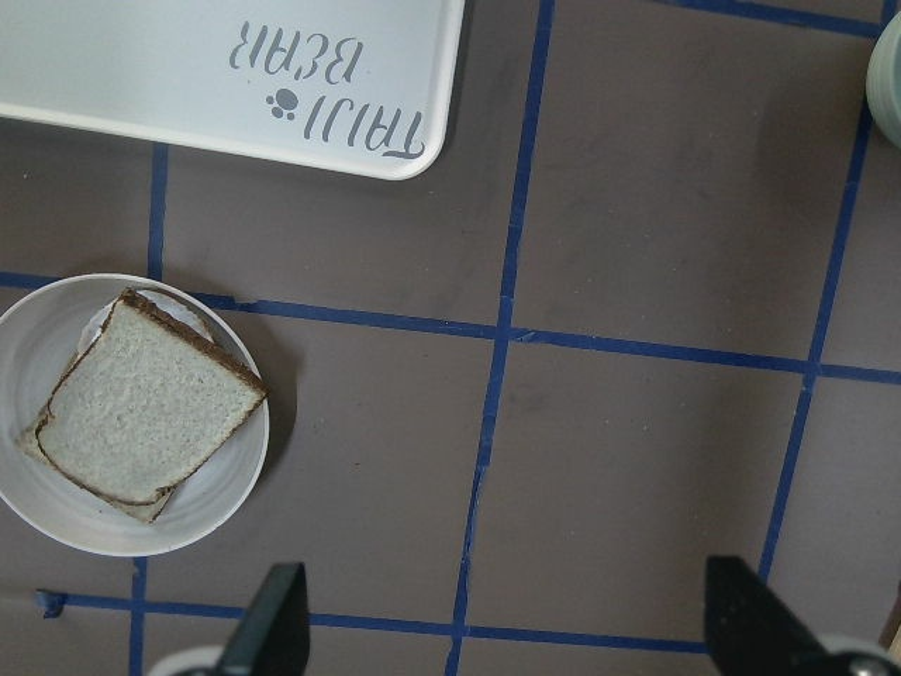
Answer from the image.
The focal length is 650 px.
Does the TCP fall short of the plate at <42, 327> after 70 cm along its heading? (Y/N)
N.
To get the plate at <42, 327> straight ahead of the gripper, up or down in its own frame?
up
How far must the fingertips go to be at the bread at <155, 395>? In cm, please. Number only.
33.4
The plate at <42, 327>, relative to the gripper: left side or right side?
left
